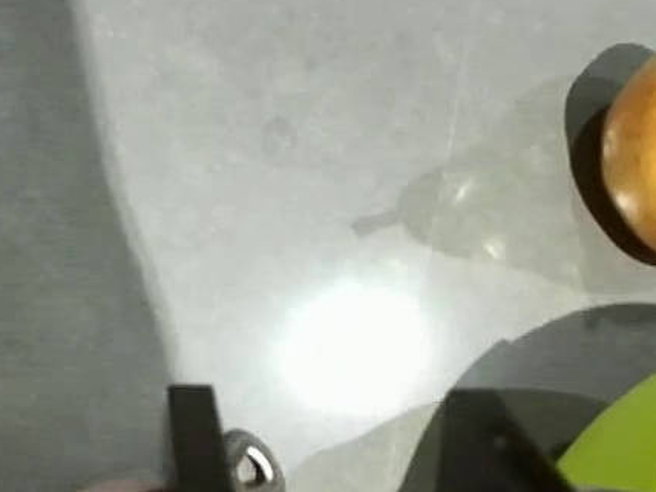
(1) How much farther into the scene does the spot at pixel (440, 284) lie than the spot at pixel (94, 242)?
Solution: 5.1cm.
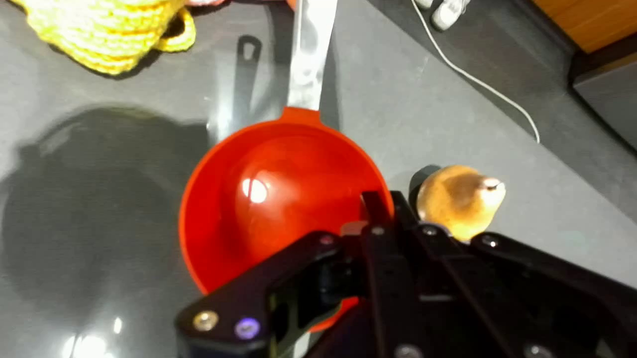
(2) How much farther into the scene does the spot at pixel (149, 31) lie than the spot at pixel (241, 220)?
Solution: 4.0cm.
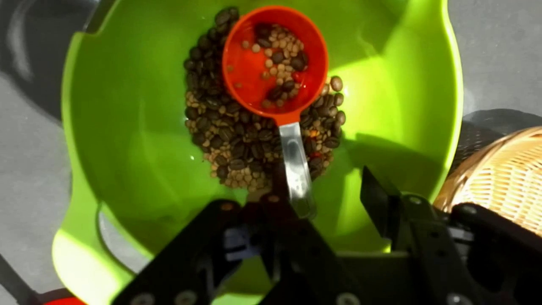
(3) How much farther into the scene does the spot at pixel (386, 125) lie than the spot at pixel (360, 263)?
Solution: 12.4cm.
